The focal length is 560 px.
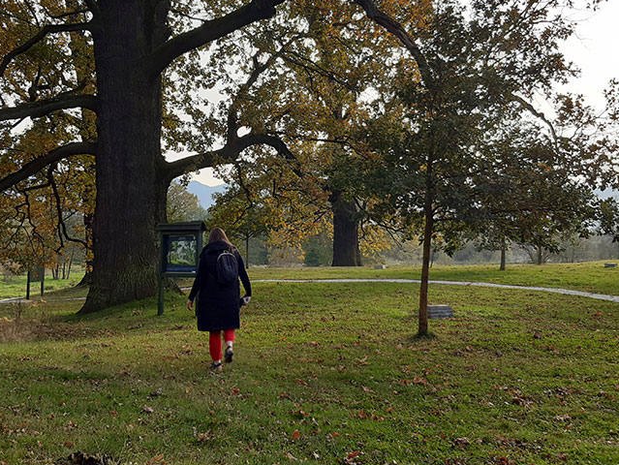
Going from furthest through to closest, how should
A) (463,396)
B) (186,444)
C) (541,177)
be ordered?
(541,177) → (463,396) → (186,444)

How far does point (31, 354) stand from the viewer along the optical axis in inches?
379

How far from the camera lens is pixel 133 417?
672 cm

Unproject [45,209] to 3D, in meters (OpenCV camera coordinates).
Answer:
(-11.22, -0.97, 22.94)

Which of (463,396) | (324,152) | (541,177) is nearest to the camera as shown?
(463,396)

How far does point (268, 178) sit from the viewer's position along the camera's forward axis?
2103cm

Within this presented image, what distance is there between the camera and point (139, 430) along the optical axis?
20.5 feet

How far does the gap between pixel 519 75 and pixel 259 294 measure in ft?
39.7

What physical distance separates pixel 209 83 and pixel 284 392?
15.5 m

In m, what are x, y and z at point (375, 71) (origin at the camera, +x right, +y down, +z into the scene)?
(2.12, -5.24, 17.80)

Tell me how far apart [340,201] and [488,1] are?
1208 centimetres

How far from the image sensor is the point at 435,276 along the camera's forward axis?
95.2ft

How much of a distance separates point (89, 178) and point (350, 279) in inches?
488

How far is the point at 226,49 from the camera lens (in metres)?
19.7

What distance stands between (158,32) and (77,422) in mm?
14037

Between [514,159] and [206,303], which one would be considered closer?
[206,303]

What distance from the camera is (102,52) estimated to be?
1606 centimetres

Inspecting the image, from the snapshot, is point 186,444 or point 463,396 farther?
point 463,396

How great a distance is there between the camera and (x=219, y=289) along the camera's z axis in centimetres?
901

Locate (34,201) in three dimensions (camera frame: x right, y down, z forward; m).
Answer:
(-11.54, -1.32, 22.64)

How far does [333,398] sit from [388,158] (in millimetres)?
5421

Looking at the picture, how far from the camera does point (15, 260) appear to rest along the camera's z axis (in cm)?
2071

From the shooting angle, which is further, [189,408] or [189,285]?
[189,285]
